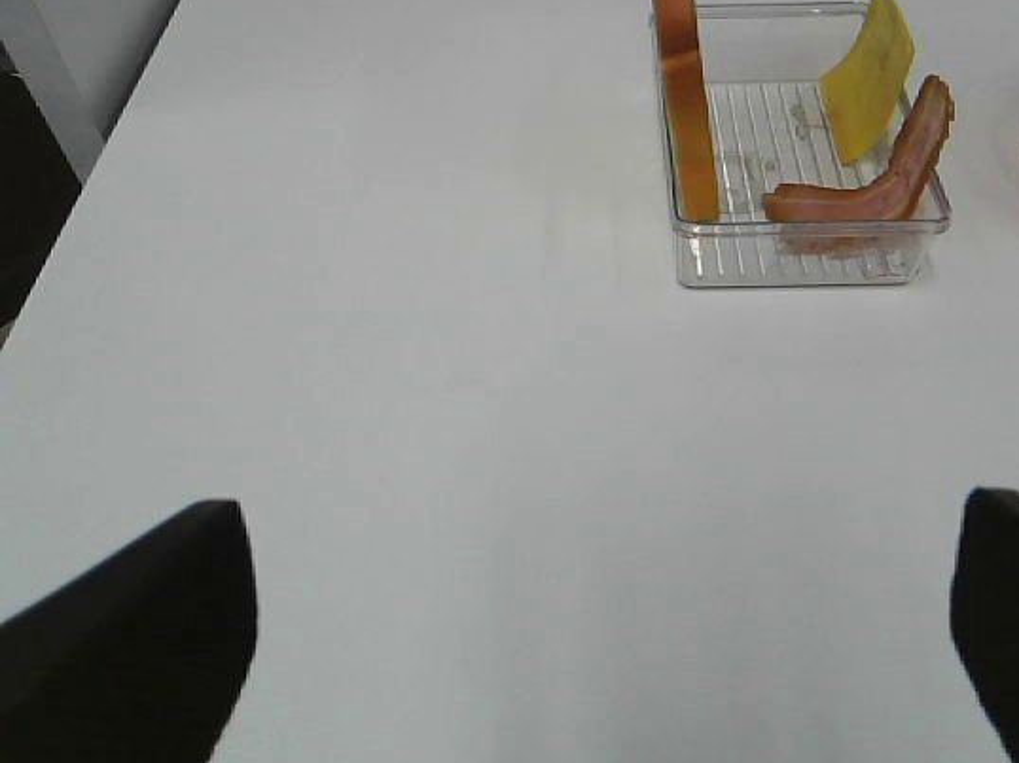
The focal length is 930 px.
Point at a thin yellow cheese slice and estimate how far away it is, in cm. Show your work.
Position in the image: (864, 82)
Opposite edges: (836, 143), (899, 6)
Apparent size = sqrt((899 - 836)^2 + (143 - 6)^2) = 151 px
Actual size ≈ 8.3 cm
Depth = focal length * actual size / apparent size = 930 * 8.3 / 151 = 51.1 cm
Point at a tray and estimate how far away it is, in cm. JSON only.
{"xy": [768, 53], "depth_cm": 58.2}
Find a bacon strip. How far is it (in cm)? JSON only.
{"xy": [885, 199], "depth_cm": 49.5}
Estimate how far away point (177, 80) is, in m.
0.589
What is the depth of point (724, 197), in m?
0.527
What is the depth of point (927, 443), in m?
0.422
